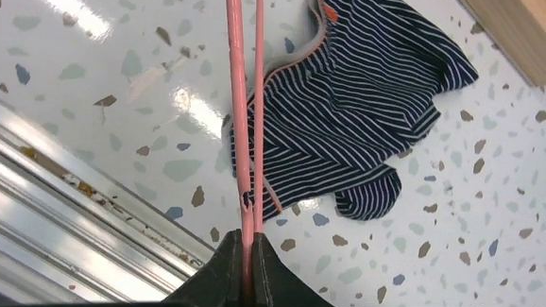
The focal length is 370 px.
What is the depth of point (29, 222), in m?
0.305
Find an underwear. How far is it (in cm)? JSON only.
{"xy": [348, 106], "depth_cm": 34.4}
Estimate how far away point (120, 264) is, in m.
0.328
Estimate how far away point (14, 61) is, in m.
0.294
